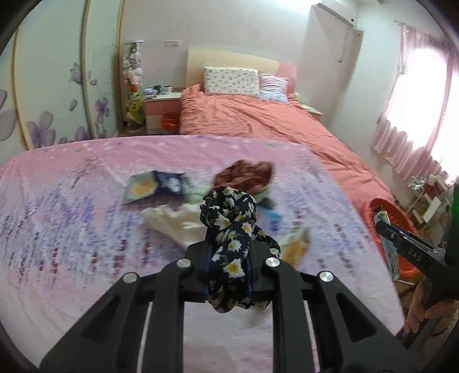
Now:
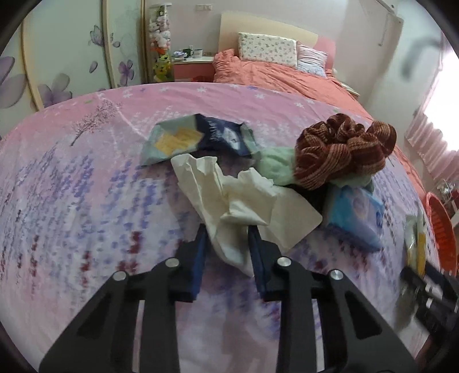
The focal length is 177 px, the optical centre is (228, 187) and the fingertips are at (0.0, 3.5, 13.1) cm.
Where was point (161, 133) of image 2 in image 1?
[134, 183]
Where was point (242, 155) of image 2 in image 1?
[180, 194]
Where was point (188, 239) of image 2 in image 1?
[152, 242]
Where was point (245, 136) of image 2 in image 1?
[183, 182]
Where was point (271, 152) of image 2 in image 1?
[198, 191]
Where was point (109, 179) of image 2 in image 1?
[105, 212]
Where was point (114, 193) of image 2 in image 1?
[109, 220]
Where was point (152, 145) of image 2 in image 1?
[130, 191]
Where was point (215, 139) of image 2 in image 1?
[163, 186]
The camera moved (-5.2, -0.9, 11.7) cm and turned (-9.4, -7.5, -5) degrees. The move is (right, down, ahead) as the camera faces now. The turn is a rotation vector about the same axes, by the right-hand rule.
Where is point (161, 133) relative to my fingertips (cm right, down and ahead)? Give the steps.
Same point in image 1: (134, 183)
Lens distortion: too large to triangulate
Depth ≈ 16.9 cm
Right of the camera ≈ -7.0 cm
Down from the camera ≈ -5.6 cm
Offset = (right, down, depth) − fingertips = (-7.0, -5.6, 16.9) − (0.0, 3.5, 13.1) = (-7.0, -9.1, 3.8) cm
Between the fingers? no
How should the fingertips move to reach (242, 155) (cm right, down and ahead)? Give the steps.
Same point in image 1: (180, 194)
Lens distortion: too large to triangulate
Depth ≈ 16.0 cm
Right of the camera = (x − centre x) × depth / focal length = (242 − 228) × 16.0 / 177 = 1.3 cm
Down from the camera = (y − centre y) × depth / focal length = (155 − 187) × 16.0 / 177 = -2.9 cm
Offset = (right, down, depth) − fingertips = (1.3, -2.9, 16.0) − (0.0, 3.5, 13.1) = (1.3, -6.4, 2.9) cm
Between the fingers? no
